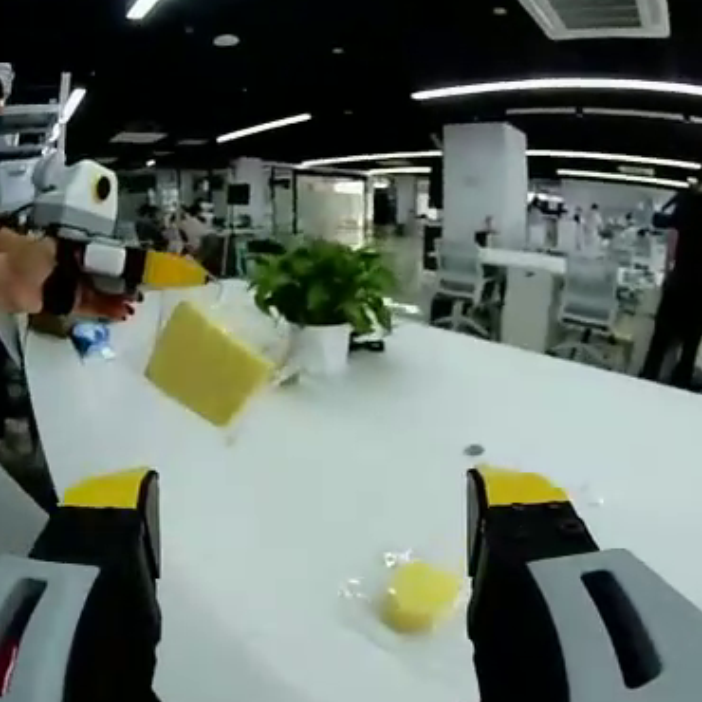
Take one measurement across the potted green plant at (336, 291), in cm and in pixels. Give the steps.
True span ≈ 25.6 cm
Opposite edges: (291, 321), (383, 261)
Apparent span = √((383 − 291)² + (321 − 261)²) = 110 px
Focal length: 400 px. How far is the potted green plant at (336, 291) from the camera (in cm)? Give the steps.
Depth = focal length × true span ÷ apparent span = 400 × 25.6 ÷ 110 = 93.1 cm
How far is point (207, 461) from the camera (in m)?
0.61
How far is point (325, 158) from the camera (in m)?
5.56
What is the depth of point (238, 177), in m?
5.88
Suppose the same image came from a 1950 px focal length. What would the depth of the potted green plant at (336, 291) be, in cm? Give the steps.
Depth = focal length × true span ÷ apparent span = 1950 × 25.6 ÷ 110 = 453.8 cm
